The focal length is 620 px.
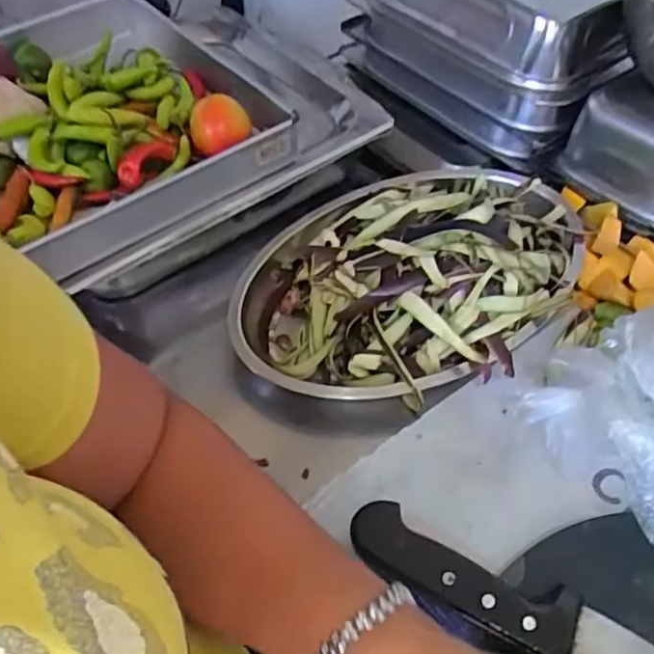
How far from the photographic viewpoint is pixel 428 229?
1.528 feet

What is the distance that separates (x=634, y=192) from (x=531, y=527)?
329mm

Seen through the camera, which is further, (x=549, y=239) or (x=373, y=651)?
(x=549, y=239)

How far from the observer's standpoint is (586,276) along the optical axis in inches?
21.19

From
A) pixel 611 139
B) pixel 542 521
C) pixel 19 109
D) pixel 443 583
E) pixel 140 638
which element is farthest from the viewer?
pixel 611 139

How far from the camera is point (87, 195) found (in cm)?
49.7

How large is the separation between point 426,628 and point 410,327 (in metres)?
0.233

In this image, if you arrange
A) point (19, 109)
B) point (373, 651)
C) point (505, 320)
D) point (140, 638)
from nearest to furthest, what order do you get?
point (140, 638) < point (373, 651) < point (505, 320) < point (19, 109)

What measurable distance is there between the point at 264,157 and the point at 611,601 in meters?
0.392

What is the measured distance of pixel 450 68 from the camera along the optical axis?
63.7 centimetres

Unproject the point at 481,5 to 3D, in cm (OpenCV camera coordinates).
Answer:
(14.5, -28.8, 61.7)

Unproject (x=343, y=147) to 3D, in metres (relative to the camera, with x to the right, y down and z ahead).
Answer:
(0.017, -0.146, 0.553)

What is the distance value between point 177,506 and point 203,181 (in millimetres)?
269

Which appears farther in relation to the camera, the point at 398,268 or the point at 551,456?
the point at 398,268

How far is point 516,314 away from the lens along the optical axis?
0.458 metres

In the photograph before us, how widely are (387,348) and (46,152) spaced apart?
28.8cm

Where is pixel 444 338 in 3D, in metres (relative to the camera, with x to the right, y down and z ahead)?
(0.085, 0.010, 0.440)

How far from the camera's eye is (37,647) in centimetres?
14.4

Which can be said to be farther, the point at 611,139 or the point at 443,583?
the point at 611,139

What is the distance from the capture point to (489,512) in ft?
1.316

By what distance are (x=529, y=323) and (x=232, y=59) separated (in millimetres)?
407

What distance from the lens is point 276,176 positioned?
20.59 inches

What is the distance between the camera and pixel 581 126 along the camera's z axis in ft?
1.922
